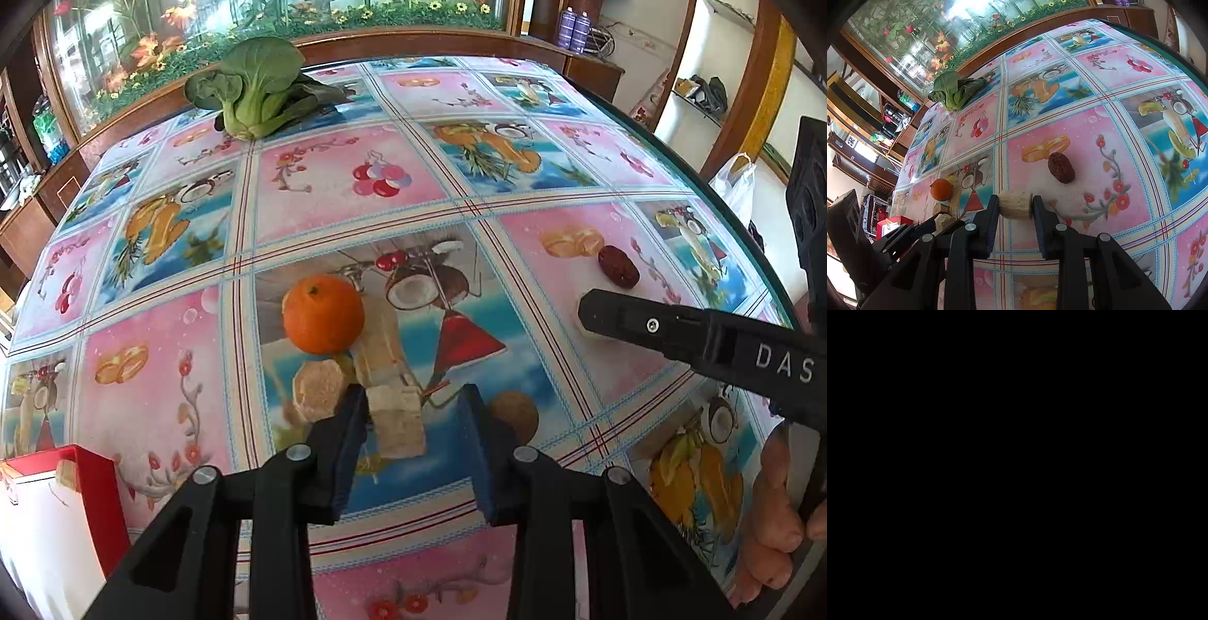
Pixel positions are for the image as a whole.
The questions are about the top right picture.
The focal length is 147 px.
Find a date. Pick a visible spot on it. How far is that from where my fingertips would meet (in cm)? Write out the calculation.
Where the fingertips would meet: pixel (1017, 201), depth: about 12.9 cm
Date: pixel (1061, 167), depth: about 11.7 cm
Forward = object depth - fingertip depth = 11.7 - 12.9 = -1.2 cm
Right of the fingertips: about 3.7 cm
Down from the fingertips: about -3.2 cm
Total distance = sqrt(forward^2 + right^2 + down^2) = sqrt((-1.2)^2 + 3.7^2 + (-3.2)^2) = 5.0 cm
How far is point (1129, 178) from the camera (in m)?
0.09
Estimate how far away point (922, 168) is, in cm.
30.8
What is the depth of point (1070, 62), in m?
0.20
